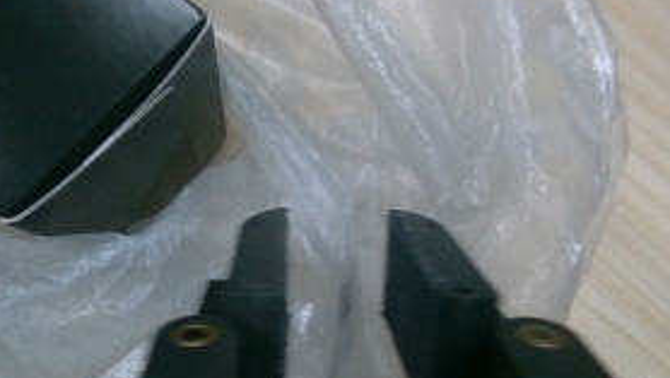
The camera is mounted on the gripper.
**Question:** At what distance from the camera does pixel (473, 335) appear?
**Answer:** roughly 7.5 centimetres

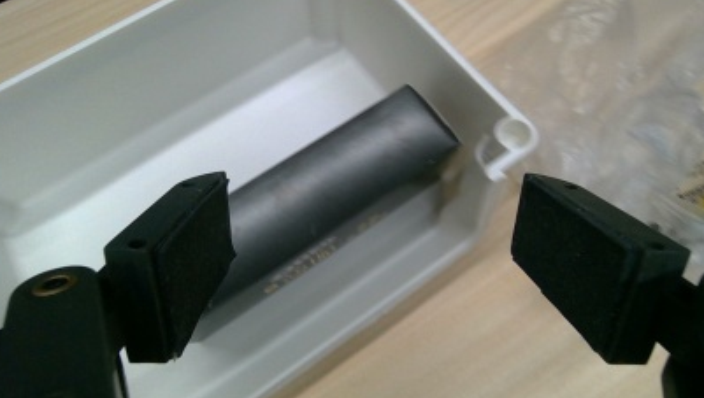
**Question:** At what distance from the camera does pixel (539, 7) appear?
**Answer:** roughly 30.9 centimetres

